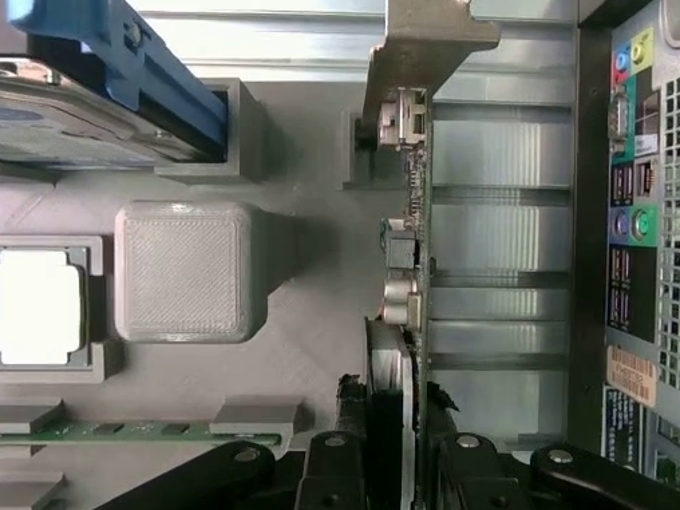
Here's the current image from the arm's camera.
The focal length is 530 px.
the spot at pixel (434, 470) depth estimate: 11.5 cm.
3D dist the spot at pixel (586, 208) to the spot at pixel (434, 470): 16.1 cm.
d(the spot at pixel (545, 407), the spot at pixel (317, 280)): 12.7 cm.
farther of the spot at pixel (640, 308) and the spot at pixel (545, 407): The spot at pixel (545, 407).
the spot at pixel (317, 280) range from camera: 24.8 cm.
